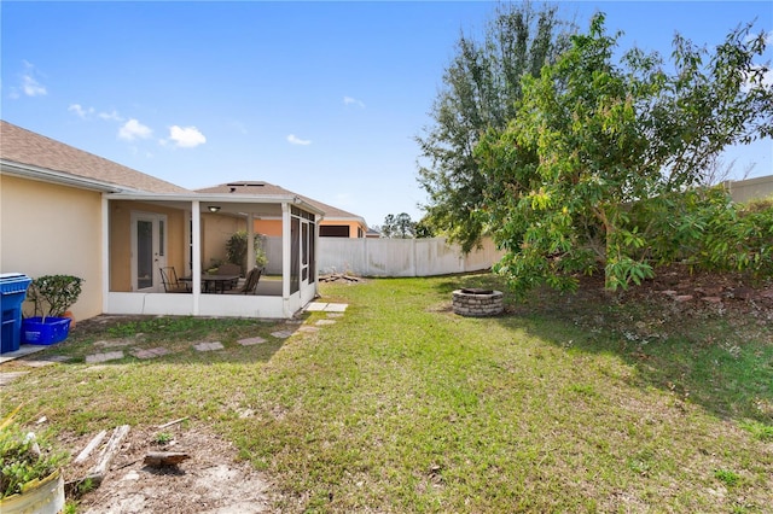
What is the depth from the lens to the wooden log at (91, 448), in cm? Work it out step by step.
Opposite edges: (106, 430), (76, 464)
Physical span parallel to the image plane: about 39.1 cm
Apparent span = sqrt((106 - 76)^2 + (464 - 430)^2) = 45 px
Focal length: about 360 px
Depth = focal length * physical span / apparent span = 360 * 39.1 / 45 = 312.8 cm
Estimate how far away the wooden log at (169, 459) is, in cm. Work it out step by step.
Opposite edges: (143, 457), (189, 458)
Physical span parallel to the image plane: about 36.6 cm
Apparent span = sqrt((189 - 143)^2 + (458 - 457)^2) = 46 px
Depth = focal length * physical span / apparent span = 360 * 36.6 / 46 = 286.4 cm
